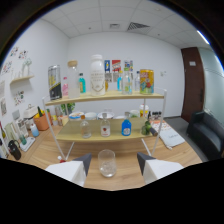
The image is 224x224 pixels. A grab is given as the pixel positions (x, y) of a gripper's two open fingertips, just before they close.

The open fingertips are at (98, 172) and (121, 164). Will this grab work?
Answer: No

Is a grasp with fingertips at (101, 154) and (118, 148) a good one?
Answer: No

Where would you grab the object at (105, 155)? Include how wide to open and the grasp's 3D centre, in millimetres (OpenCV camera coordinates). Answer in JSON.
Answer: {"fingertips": [[95, 161], [117, 158]], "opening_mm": 85, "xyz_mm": [-20, 180, 294]}

